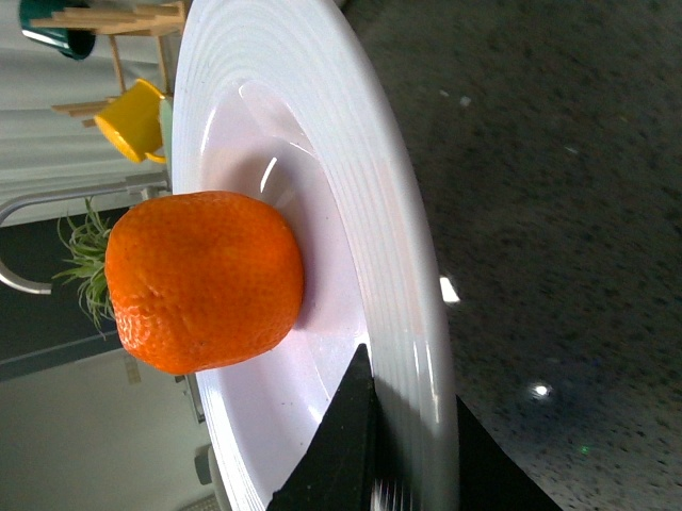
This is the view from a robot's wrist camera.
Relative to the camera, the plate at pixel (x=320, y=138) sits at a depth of 3.4 in.
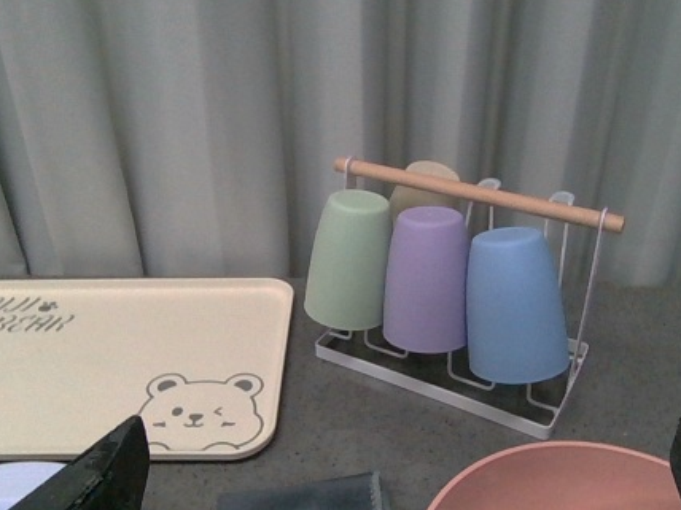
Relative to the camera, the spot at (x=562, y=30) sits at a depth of 24.9 in.
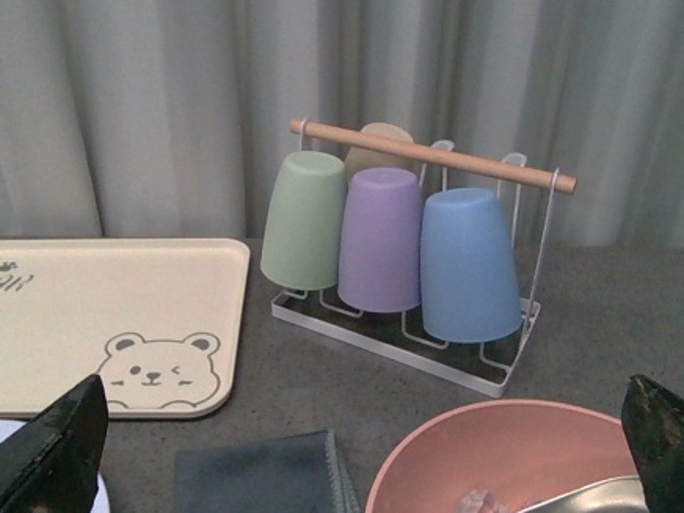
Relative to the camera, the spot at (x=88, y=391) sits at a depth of 3.5 in.
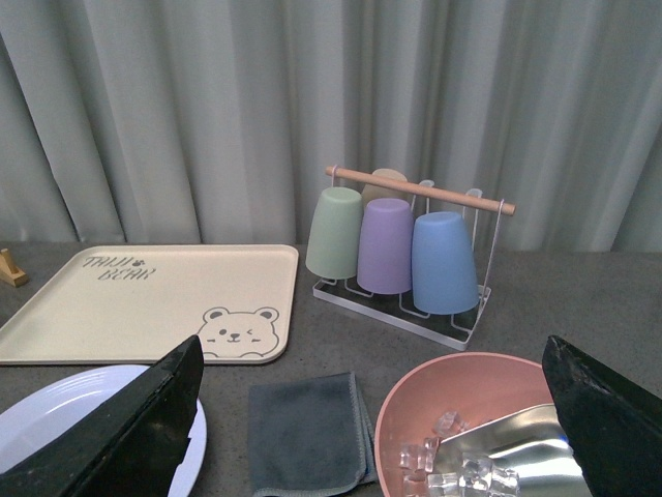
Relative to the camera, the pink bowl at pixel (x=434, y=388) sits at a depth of 14.7 in.
